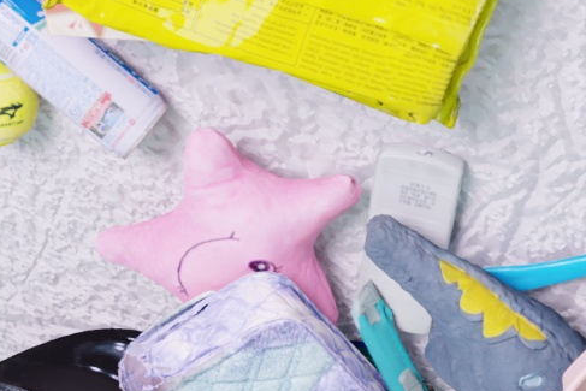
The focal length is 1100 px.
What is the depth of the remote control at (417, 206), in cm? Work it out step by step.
Edges: (434, 148), (399, 330)
True size across the line of sight ≈ 12.7 cm
Apparent size = √((434 − 399)² + (330 − 148)²) = 185 px
Distance from the camera = focal length × true size ÷ apparent size = 1100 × 12.7 ÷ 185 = 75.5 cm
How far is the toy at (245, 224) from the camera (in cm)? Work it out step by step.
Edges: (98, 236), (337, 319)
True size across the line of sight ≈ 17.8 cm
Apparent size = √((337 − 98)² + (319 − 236)²) = 253 px
Distance from the camera = focal length × true size ÷ apparent size = 1100 × 17.8 ÷ 253 = 77.4 cm
